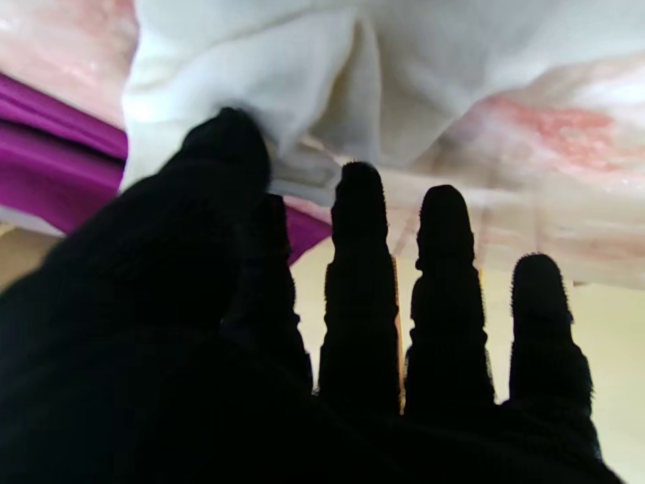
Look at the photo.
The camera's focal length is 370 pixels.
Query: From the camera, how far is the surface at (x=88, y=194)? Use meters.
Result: 0.236
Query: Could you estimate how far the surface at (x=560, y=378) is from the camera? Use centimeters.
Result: 10.3
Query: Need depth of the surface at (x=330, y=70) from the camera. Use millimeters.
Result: 86
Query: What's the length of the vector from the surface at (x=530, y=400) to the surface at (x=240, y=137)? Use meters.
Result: 0.108
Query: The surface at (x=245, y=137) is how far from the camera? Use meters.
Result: 0.091
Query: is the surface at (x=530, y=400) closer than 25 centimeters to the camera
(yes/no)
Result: yes
